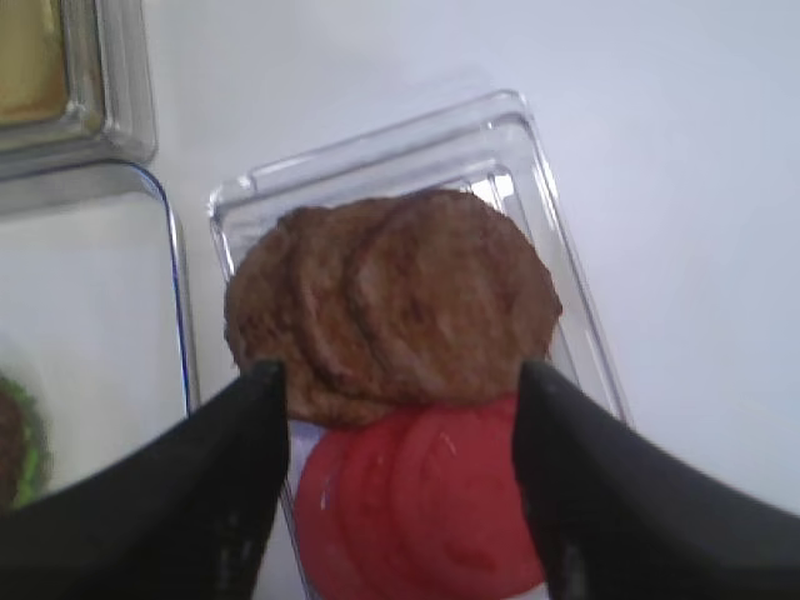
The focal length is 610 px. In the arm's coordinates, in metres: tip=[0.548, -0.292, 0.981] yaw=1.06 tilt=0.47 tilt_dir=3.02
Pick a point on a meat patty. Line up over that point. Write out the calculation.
Meat patty: pixel (451, 293)
Going straight down, the gripper lands at: (452, 365)
Offset right in the picture ≈ -0.001 m
Offset up in the picture ≈ 0.027 m
Picture right, in the arm's axes = (cos(yaw), sin(yaw)) = (cos(1.06), sin(1.06)) = (0.489, 0.872)
Picture up, in the arm's axes = (-sin(yaw), cos(yaw)) = (-0.872, 0.489)
Move = offset right × picture right + offset up × picture up = -0.001 × (0.489, 0.872) + 0.027 × (-0.872, 0.489) = (-0.024, 0.012) m
Target = tip + move = (0.548, -0.292) + (-0.024, 0.012) = (0.524, -0.280) m
Distance to move = √((-0.024)² + 0.012²) = 0.027 m
Lined up already (within 0.02 m)? 0.027 ≥ 0.02, so no
